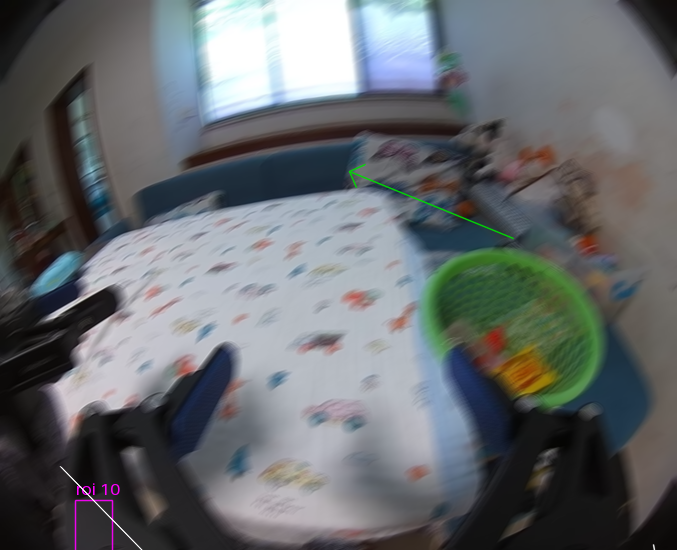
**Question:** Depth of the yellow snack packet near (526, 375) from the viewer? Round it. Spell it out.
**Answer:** Twenty-nine centimetres

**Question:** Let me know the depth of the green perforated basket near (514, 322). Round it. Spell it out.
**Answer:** Forty centimetres

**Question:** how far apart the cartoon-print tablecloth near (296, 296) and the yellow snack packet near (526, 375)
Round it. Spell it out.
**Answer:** Thirty-six centimetres

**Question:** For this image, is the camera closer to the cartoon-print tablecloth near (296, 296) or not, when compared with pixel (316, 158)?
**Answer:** Yes

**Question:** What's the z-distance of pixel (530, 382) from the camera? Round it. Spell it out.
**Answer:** Twenty-eight centimetres

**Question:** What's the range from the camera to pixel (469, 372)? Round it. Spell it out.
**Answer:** Eight centimetres

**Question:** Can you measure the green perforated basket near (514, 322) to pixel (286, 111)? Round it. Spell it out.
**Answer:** Two hundred four centimetres

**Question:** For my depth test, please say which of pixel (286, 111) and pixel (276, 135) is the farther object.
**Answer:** Pixel (286, 111)

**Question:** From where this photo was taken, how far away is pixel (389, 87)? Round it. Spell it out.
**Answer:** One hundred sixty-nine centimetres

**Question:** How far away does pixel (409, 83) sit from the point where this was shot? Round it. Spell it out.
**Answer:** One hundred sixty-five centimetres

